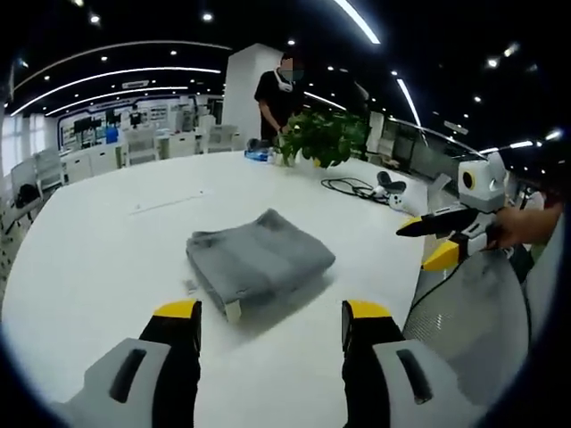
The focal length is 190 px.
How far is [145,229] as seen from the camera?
0.34 metres

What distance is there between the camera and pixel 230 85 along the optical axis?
3261 mm

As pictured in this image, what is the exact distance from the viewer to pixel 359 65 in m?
2.87

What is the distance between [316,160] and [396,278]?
0.60m

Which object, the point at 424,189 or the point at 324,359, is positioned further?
the point at 424,189

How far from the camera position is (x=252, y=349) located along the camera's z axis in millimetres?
176

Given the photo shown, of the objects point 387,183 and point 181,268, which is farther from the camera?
point 387,183

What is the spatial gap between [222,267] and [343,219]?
1.224 ft

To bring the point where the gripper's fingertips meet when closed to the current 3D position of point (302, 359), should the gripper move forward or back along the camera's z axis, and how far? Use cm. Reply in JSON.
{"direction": "forward", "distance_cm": 4.6}

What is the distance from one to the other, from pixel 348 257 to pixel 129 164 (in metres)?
2.80

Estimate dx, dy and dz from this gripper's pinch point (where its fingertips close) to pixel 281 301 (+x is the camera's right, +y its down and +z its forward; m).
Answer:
(0.004, 0.068, 0.122)

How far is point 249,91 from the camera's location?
9.769 feet

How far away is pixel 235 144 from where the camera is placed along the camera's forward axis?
9.089 feet

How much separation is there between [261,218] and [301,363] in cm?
25.3

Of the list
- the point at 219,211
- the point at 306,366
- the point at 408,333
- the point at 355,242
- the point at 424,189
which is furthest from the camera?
the point at 424,189

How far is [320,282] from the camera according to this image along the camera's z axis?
28.8cm

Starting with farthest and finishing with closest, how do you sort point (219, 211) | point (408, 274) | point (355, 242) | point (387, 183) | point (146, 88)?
point (146, 88) → point (387, 183) → point (219, 211) → point (355, 242) → point (408, 274)

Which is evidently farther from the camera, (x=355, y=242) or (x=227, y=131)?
(x=227, y=131)

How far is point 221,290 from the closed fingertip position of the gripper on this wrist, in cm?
8.8

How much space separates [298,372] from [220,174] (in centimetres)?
70.8

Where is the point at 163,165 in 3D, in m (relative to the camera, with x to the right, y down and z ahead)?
(-0.580, -0.257, 0.791)

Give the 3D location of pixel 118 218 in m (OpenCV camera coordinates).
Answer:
(-0.413, 0.002, 0.352)

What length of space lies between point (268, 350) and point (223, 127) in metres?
2.93

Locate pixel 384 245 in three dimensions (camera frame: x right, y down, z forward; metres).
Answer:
(0.254, 0.069, 0.406)

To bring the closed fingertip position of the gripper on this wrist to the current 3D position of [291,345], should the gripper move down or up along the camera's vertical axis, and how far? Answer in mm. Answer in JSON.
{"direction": "down", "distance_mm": 101}

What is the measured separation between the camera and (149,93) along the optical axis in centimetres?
379.1

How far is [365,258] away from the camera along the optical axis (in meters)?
0.36
